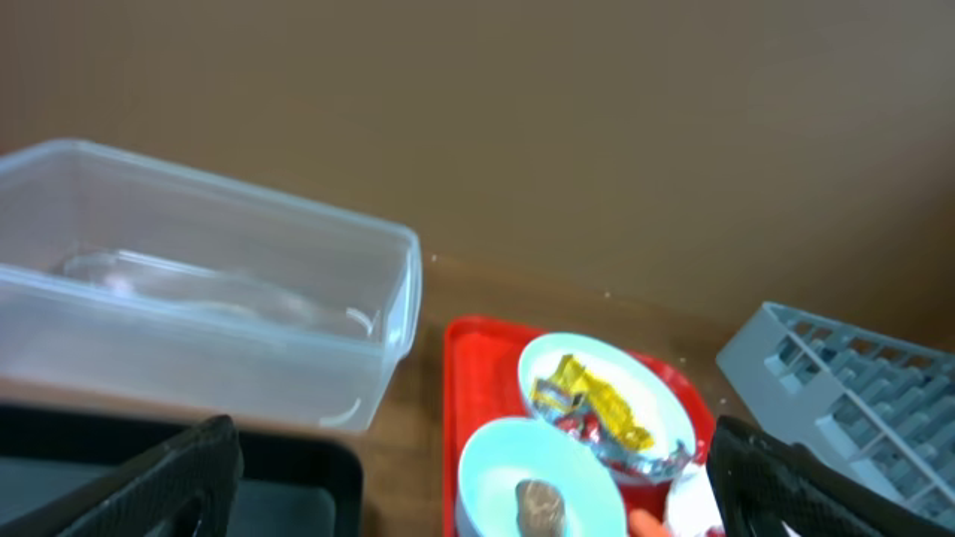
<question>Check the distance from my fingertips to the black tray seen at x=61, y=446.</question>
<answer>Around 312 mm to the black tray seen at x=61, y=446.</answer>
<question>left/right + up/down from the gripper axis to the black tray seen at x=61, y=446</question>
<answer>To line the gripper up with the black tray seen at x=61, y=446 in its own frame, it should move 242 mm left and 144 mm down.</answer>
